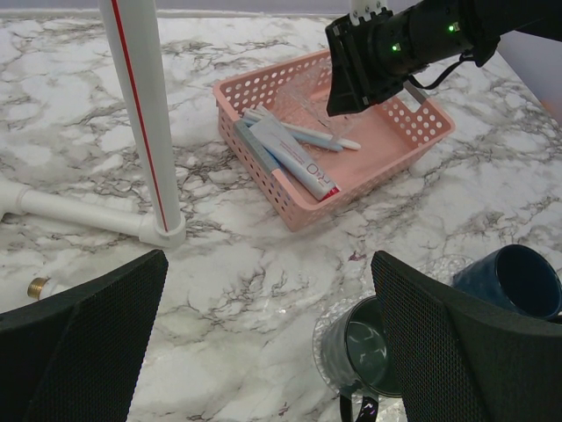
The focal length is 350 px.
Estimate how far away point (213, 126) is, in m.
0.504
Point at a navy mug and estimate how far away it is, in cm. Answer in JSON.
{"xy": [514, 279], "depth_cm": 44.7}
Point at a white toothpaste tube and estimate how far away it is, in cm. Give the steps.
Position in the image: (270, 132)
Endpoints: (286, 167), (304, 151)
Size in the image = √((304 - 286)² + (167 - 151)²) = 24 px
Actual size ≈ 3.4 cm
Depth = focal length · actual size / size in the image = 350 · 3.4 / 24 = 49.6 cm
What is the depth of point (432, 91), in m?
0.668
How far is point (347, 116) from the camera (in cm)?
47.6
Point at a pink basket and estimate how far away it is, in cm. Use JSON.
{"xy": [395, 135], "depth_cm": 57.6}
